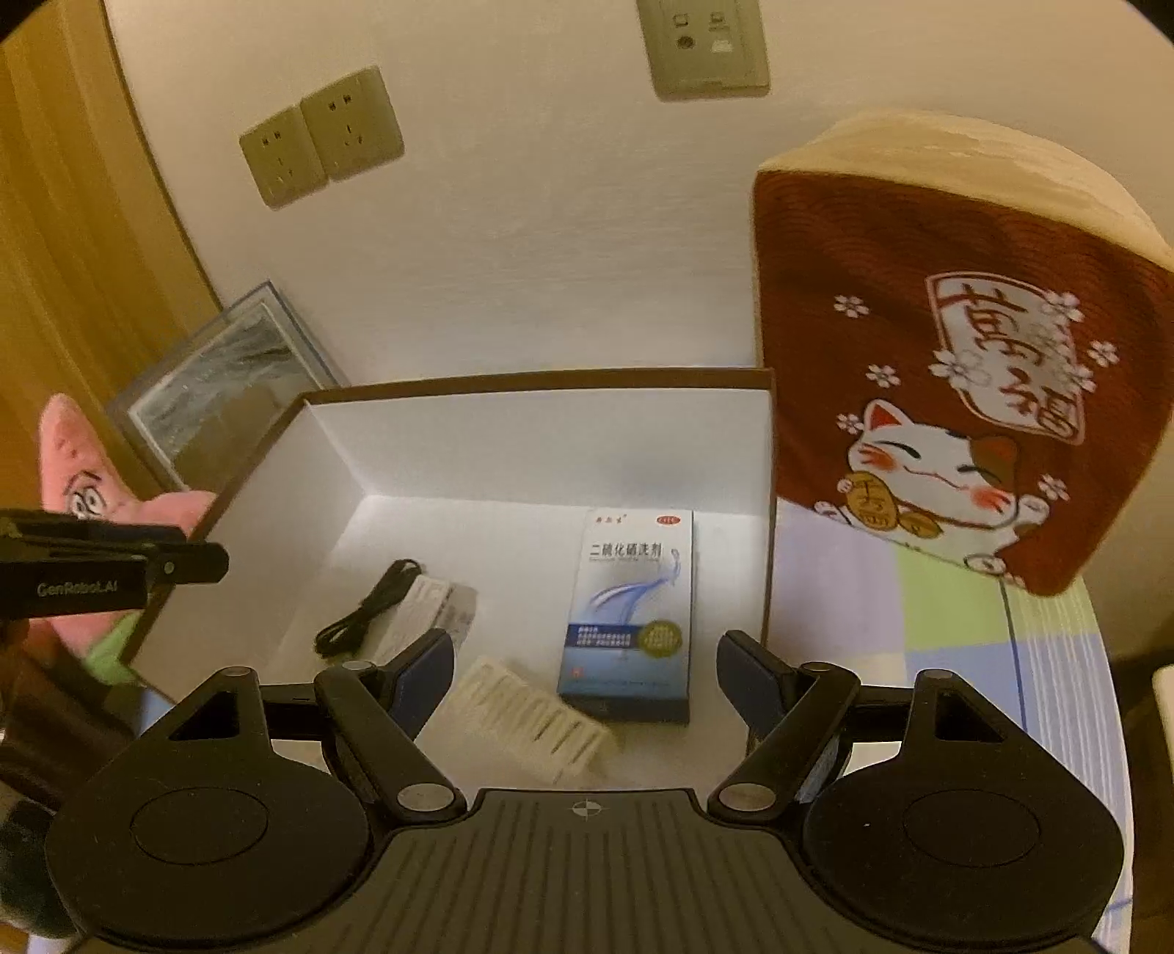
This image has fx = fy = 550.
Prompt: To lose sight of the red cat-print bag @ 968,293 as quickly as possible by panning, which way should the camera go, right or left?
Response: Left.

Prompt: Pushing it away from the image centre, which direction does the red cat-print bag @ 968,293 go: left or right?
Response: Right.

